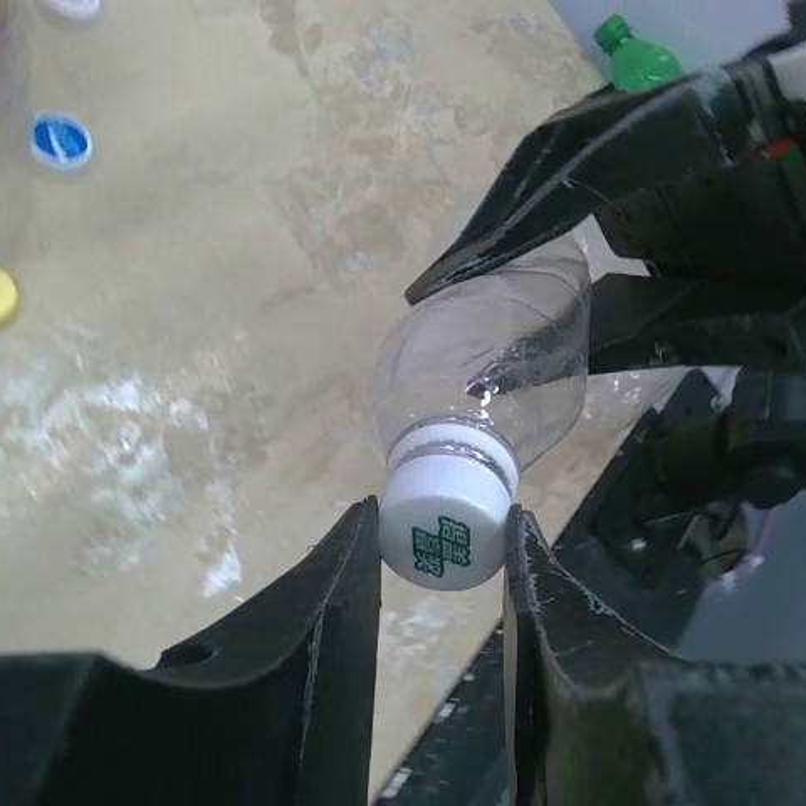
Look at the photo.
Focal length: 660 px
<question>Poking the white cap @ [445, 502] so it drifts toward the blue cap @ [61, 143]: left or right side, as the camera sees it?</question>
<answer>right</answer>
<question>If the white cap @ [445, 502] were shoved straight away from the blue cap @ [61, 143], which way would it slide in the camera's view, left or right?</question>
<answer>right</answer>
